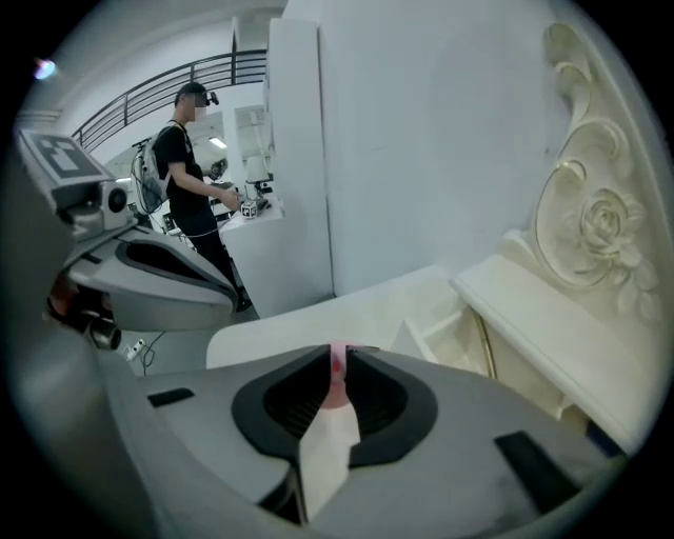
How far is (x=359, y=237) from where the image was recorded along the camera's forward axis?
0.620 metres

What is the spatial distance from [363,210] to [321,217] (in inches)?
15.68

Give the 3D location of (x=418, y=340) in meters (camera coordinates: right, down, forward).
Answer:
(0.059, 0.053, 0.101)

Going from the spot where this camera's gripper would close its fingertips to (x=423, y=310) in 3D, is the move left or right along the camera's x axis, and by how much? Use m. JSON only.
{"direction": "right", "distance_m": 0.138}

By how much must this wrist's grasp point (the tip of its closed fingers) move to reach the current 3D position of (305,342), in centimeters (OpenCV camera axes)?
(-3.2, 4.3, 8.2)

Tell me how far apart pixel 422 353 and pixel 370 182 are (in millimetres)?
499

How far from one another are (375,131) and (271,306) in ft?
3.654

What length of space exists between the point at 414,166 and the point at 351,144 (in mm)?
317

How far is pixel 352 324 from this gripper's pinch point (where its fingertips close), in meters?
0.110

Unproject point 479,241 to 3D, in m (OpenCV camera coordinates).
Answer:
(0.244, -0.043, 0.215)

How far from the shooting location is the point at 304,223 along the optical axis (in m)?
0.867

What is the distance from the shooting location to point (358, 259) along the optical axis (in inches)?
26.54

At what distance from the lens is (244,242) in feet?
2.576

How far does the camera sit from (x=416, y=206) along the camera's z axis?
0.330 m

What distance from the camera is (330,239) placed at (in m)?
0.972

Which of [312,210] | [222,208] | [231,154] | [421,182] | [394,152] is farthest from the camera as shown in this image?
[231,154]

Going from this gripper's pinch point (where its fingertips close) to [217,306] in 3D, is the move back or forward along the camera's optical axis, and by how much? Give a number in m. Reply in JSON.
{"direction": "back", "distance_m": 0.026}

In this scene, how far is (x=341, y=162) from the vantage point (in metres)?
0.592

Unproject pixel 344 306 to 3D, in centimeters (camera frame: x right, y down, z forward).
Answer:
(1.3, 6.1, 23.8)

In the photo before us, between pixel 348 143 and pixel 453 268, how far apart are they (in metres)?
0.557

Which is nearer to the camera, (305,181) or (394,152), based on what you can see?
(394,152)

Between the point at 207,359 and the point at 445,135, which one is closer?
the point at 207,359

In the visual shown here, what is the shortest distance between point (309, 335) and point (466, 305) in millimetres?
188

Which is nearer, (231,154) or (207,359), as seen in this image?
(207,359)

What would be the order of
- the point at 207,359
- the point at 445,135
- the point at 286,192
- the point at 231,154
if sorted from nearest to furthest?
the point at 207,359
the point at 445,135
the point at 286,192
the point at 231,154

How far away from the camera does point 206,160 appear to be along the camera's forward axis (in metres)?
2.938

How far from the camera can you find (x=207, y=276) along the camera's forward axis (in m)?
0.091
